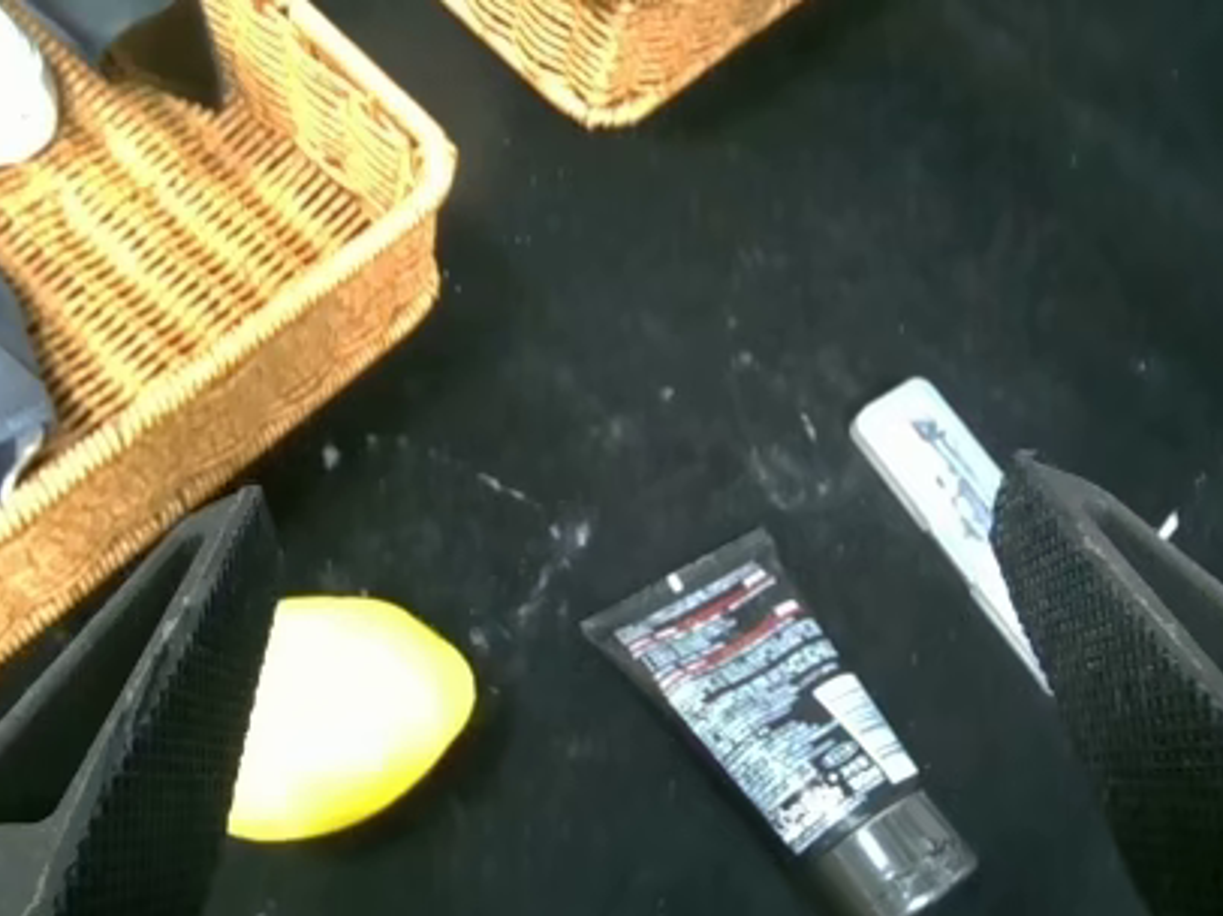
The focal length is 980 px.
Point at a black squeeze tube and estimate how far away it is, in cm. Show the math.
Pixel: (712, 637)
Edge pixels: (727, 782), (866, 693)
Apparent span = sqrt((866 - 727)^2 + (782 - 693)^2) = 165 px
Real span ≈ 5.2 cm
Depth = focal length * real span / apparent span = 980 * 5.2 / 165 = 30.9 cm
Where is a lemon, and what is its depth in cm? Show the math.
Pixel: (365, 697)
Edge pixels: (335, 831), (385, 604)
Apparent span = sqrt((385 - 335)^2 + (831 - 604)^2) = 232 px
Real span ≈ 6.2 cm
Depth = focal length * real span / apparent span = 980 * 6.2 / 232 = 26.2 cm
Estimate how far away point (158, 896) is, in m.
0.086
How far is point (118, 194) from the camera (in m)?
0.351
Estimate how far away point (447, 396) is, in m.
0.352
